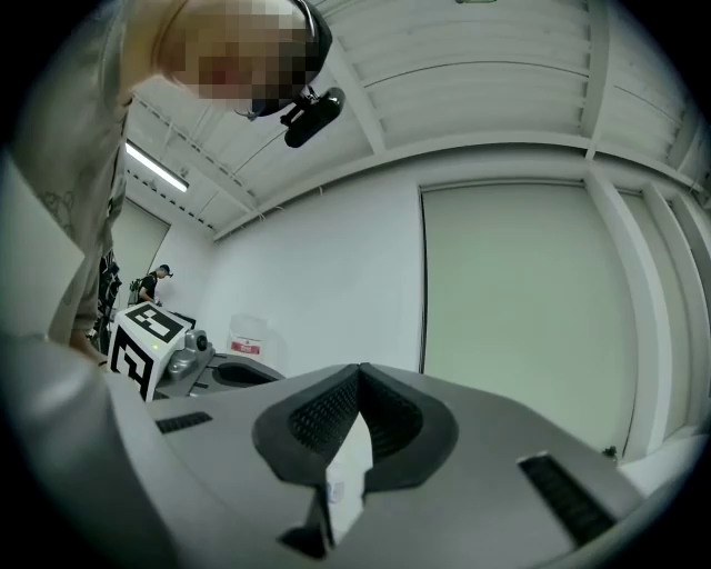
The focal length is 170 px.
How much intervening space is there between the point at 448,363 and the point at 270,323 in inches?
49.44

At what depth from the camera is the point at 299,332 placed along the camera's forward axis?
1.073 meters

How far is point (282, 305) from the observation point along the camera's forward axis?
4.064 ft

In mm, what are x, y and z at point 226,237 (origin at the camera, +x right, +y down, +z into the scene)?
(-2505, -870, 2659)

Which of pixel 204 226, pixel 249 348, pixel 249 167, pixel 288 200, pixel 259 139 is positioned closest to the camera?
pixel 249 348

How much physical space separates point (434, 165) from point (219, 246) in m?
3.674

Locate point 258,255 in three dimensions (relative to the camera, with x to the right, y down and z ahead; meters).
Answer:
(-1.123, -0.315, 1.723)

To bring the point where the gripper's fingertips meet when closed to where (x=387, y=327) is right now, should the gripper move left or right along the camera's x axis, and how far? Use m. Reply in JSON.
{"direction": "right", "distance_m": 0.160}

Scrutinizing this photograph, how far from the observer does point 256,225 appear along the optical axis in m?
2.086

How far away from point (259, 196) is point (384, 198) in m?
1.733

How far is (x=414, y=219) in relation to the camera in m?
1.013

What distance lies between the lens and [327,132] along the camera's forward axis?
3.749ft

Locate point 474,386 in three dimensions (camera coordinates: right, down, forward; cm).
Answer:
(58.8, 51.9, 66.2)

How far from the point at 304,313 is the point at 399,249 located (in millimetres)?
749

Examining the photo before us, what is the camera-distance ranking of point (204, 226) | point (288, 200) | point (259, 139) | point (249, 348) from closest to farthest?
point (249, 348) → point (259, 139) → point (288, 200) → point (204, 226)

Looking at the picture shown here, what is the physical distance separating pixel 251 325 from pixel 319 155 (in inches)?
62.20

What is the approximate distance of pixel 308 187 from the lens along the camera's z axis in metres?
1.523

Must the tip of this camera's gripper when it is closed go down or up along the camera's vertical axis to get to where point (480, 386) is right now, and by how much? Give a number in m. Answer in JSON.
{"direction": "down", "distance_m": 0.464}

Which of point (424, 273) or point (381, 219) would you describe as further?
point (381, 219)

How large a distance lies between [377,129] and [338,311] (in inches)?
52.37

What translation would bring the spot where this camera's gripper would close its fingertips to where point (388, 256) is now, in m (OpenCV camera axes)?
(0.192, -0.215, 0.890)

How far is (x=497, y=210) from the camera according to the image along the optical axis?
920mm

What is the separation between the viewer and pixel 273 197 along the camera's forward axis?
5.731 ft

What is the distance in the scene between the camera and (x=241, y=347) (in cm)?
91.7

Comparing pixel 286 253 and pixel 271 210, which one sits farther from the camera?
pixel 271 210

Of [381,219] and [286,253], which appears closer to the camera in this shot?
[381,219]

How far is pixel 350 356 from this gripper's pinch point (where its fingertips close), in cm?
83.6
